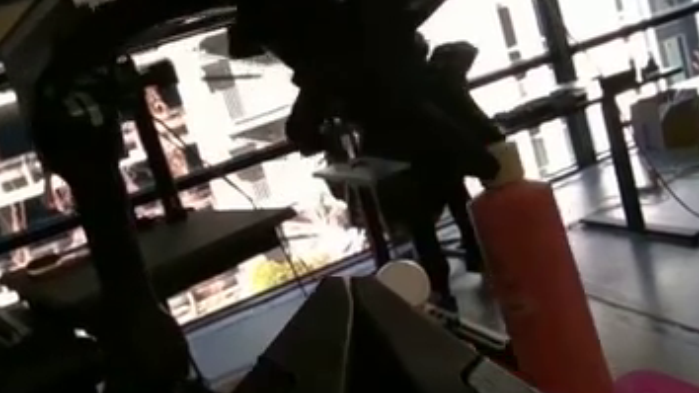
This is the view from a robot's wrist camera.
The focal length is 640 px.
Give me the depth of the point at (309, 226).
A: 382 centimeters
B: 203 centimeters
A
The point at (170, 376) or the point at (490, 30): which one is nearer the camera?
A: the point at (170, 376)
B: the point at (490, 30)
A
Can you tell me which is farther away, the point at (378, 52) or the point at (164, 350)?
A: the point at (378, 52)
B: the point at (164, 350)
B
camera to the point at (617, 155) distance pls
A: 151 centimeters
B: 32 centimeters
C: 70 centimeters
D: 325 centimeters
D
